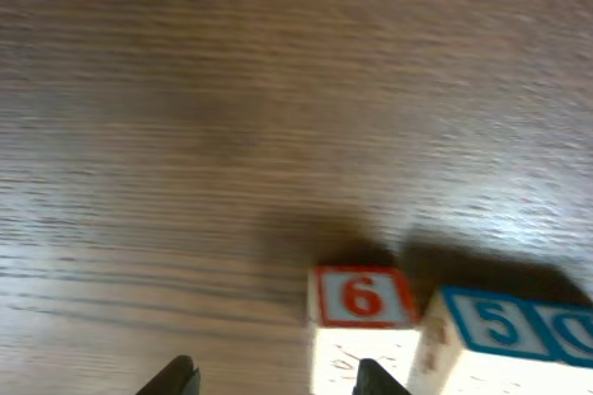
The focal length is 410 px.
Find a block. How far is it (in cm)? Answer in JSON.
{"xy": [362, 310], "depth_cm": 12.1}
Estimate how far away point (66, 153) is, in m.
0.123
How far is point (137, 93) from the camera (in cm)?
11.2
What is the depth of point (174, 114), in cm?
11.5
